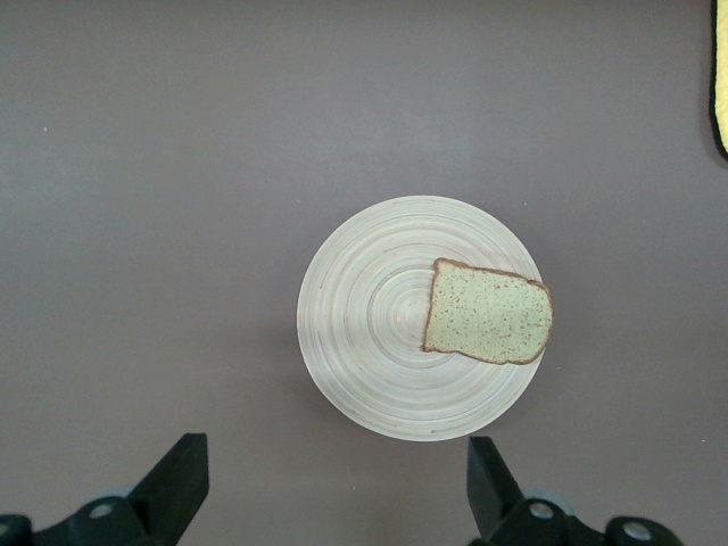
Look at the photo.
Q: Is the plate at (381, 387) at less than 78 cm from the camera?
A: yes
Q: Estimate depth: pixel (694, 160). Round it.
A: 52 cm, roughly.
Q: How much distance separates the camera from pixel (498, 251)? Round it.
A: Somewhere near 51 cm.
